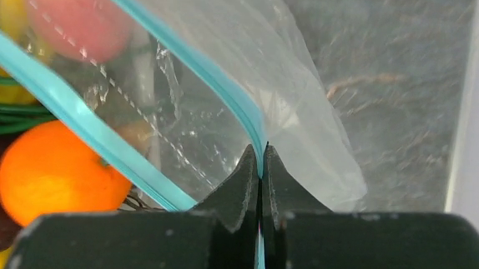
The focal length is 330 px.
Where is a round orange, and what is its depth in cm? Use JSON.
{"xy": [52, 172], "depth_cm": 18.7}
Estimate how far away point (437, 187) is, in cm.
43.5
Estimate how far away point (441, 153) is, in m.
0.44
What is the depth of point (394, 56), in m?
0.43
